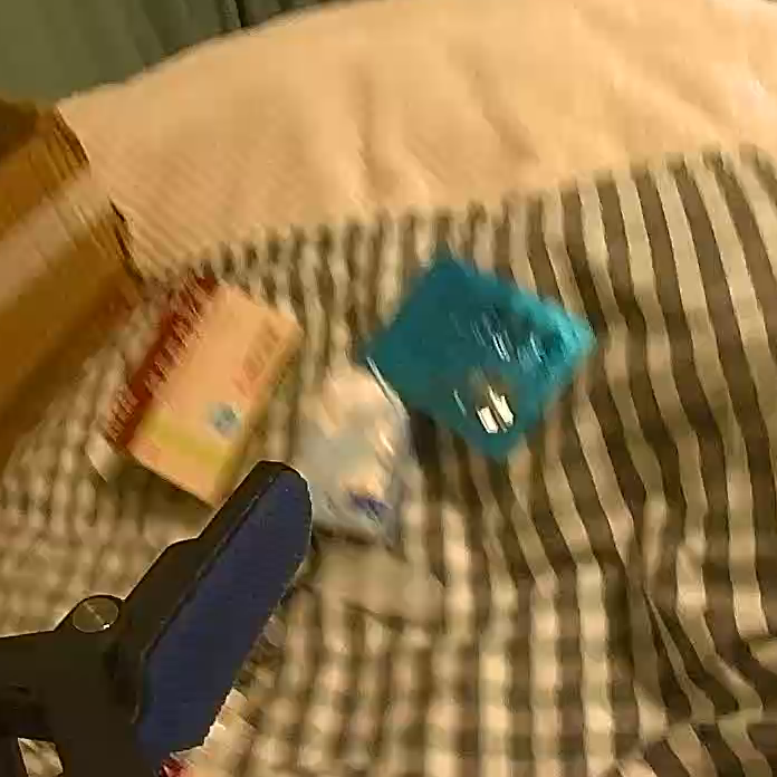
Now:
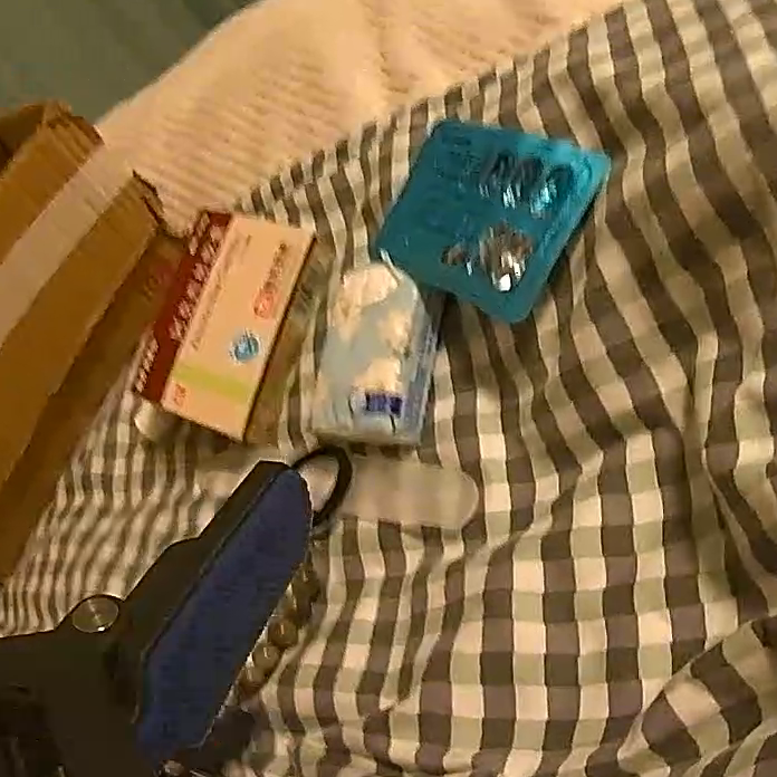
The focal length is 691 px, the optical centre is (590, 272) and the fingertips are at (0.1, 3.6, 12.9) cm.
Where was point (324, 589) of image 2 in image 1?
[289, 653]
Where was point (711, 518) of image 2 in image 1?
[649, 641]
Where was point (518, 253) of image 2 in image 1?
[505, 402]
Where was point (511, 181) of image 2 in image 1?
[503, 333]
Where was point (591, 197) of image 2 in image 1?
[577, 367]
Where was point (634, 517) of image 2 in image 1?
[582, 631]
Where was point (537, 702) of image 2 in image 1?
[502, 770]
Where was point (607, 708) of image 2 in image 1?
out of view
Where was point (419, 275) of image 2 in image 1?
[407, 396]
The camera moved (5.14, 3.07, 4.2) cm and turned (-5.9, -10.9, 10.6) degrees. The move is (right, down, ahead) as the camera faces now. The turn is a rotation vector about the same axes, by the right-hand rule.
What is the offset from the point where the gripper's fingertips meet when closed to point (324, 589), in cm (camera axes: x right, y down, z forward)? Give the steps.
In image 1: (289, 653)
Lens distortion: significant, but it mostly cancels in the depth
Without the rotation = (289, 653) rotated by (5.9, 10.9, -10.6) degrees = (505, 581)
Parallax in x = 505 − 324 = 181 px
Pixels from centre = 505 − 590 = -85 px
Depth = (focal length × move right − pixels from centre × move ahead) ÷ parallax = (691 × 5.14 − (-85) × 4.2) ÷ 181 = (3551.74 − (-357)) ÷ 181 = 3908.74 ÷ 181 = 21.6 cm
Right of the camera ≈ -9.6 cm
Down from the camera ≈ 11.4 cm
Offset = (right, down, depth) − fingertips = (-9.6, 11.4, 21.6) − (0.1, 3.6, 12.9) = (-9.7, 7.8, 8.7) cm
Would the fingertips close on that exact spot? no
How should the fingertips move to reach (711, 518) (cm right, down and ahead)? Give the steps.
In image 1: (649, 641)
Lens distortion: too large to triangulate
Estimated depth ≈ 18.7 cm
Right of the camera ≈ 3.5 cm
Down from the camera ≈ 7.1 cm
Offset = (right, down, depth) − fingertips = (3.5, 7.1, 18.7) − (0.1, 3.6, 12.9) = (3.4, 3.5, 5.8) cm
Would the fingertips close on that exact spot? no
